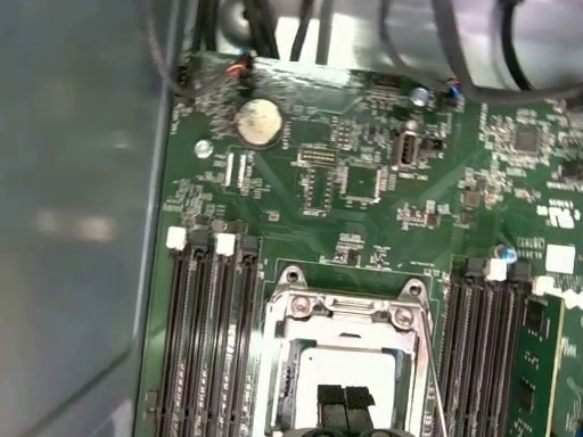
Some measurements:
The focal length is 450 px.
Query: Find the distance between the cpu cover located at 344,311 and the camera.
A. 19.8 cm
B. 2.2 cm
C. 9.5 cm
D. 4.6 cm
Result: A
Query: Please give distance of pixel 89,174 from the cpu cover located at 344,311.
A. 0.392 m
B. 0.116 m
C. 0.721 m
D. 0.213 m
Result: B
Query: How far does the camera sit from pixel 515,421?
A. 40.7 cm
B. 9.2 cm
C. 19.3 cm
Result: C
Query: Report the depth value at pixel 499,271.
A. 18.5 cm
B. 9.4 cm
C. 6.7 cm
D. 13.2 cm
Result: A
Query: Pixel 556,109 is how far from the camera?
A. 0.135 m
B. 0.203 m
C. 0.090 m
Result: B
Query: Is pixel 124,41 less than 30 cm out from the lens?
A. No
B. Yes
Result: B
